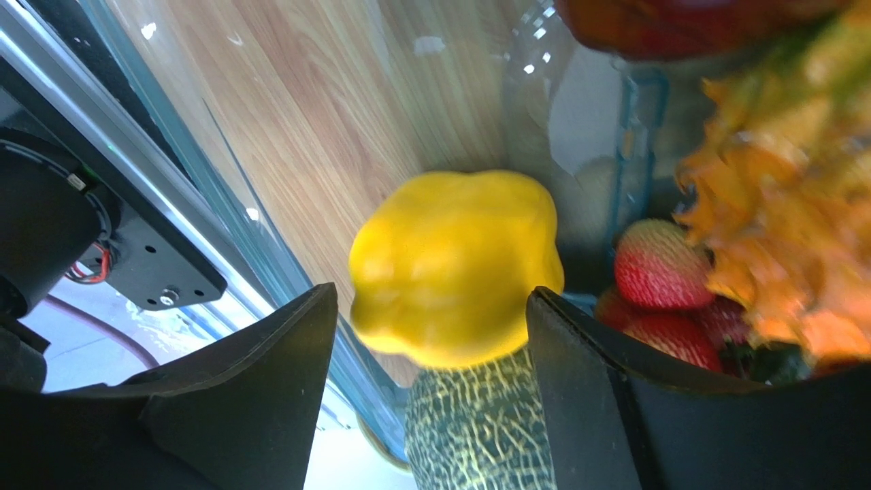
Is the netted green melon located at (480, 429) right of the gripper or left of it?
Right.
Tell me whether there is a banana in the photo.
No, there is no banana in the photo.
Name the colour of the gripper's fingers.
The gripper's fingers are black.
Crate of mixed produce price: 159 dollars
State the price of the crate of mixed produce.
The crate of mixed produce costs 159 dollars.
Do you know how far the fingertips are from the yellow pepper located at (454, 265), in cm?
~2.1 cm.
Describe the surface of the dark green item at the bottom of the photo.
It is covered in a pale, net-like web of raised lines.
